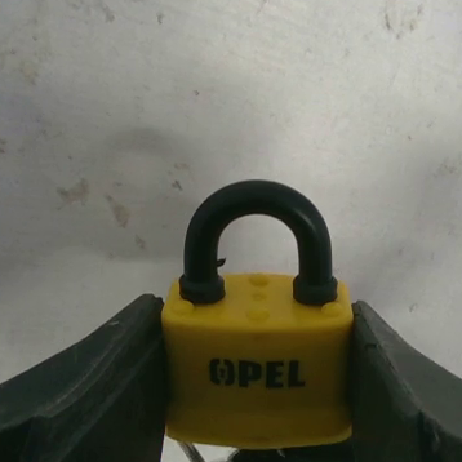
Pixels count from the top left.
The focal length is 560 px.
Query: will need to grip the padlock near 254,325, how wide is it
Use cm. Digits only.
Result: 4.2
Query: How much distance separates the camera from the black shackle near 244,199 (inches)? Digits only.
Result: 4.7
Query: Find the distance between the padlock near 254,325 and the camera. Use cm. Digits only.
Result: 12.0
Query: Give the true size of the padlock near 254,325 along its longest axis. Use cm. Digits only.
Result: 6.1
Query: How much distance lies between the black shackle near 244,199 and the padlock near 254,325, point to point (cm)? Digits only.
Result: 2.7
